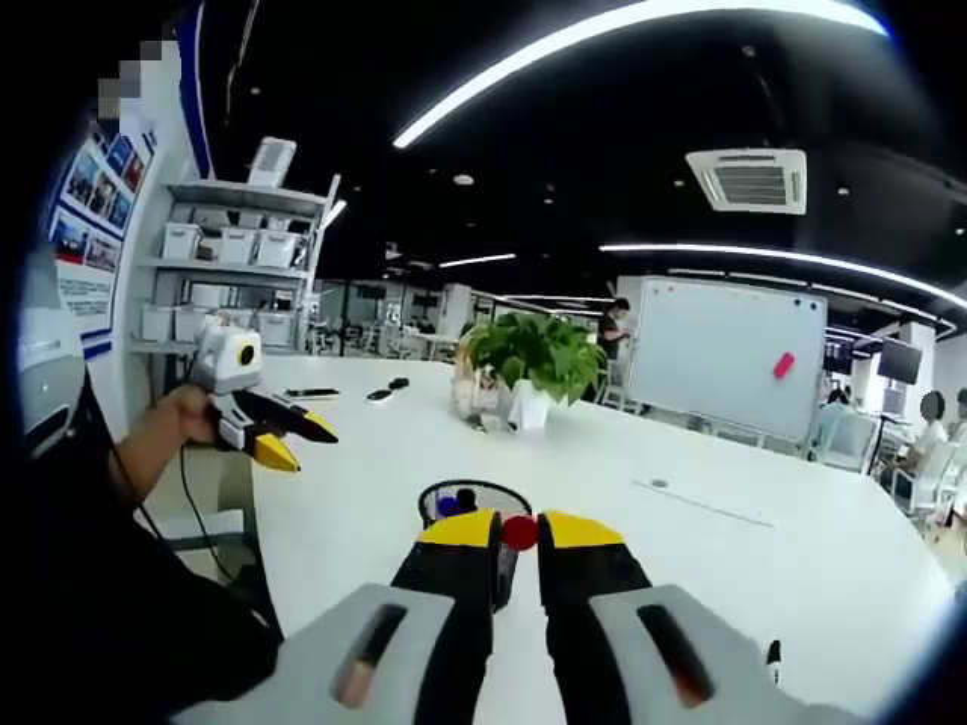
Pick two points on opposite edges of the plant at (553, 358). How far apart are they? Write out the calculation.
Physical size: about 36.2 cm
Edge pixels: (469, 336), (599, 370)
Size in the image = sqrt((599 - 469)^2 + (370 - 336)^2) = 134 px
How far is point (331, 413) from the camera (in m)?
0.687
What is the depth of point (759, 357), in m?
1.003
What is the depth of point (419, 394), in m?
1.051
